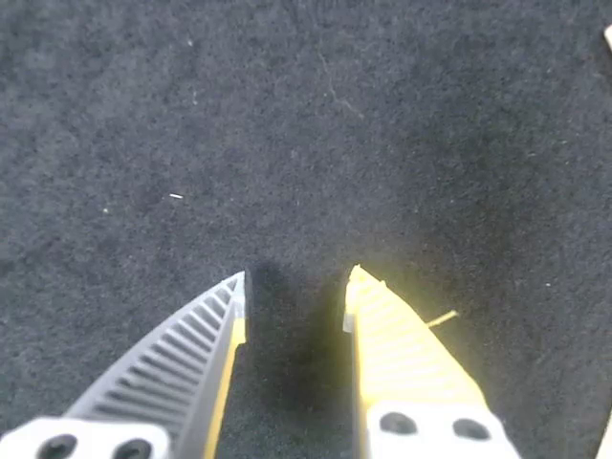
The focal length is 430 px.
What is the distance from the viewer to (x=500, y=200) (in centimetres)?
13.1

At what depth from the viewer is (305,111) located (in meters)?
0.117

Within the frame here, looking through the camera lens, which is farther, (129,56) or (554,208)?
(554,208)

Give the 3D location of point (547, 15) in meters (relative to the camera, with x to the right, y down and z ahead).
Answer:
(0.068, -0.057, 0.118)

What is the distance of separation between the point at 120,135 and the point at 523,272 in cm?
12.7

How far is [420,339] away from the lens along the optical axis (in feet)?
0.318

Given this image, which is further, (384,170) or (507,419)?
(507,419)

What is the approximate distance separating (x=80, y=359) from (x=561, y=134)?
0.510ft

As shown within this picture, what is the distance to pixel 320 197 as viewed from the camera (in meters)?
0.124

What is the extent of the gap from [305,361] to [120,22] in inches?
4.23

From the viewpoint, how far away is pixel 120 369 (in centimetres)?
8.5

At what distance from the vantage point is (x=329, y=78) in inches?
4.54

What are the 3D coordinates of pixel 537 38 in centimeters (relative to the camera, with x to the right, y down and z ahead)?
(6.6, -5.1, 11.9)

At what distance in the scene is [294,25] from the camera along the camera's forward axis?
0.111 meters

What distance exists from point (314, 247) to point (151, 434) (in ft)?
0.231

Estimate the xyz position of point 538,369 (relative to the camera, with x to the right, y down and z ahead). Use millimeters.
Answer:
(83, 50, 149)

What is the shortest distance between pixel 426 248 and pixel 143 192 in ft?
0.275

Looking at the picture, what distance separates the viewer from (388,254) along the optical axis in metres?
0.131

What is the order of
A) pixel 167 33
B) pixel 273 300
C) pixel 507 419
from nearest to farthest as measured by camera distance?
pixel 167 33 < pixel 273 300 < pixel 507 419

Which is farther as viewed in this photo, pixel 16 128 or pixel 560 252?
pixel 560 252

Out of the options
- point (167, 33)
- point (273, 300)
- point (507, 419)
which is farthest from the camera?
point (507, 419)

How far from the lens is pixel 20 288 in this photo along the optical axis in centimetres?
12.1

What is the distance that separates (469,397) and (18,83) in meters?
0.123
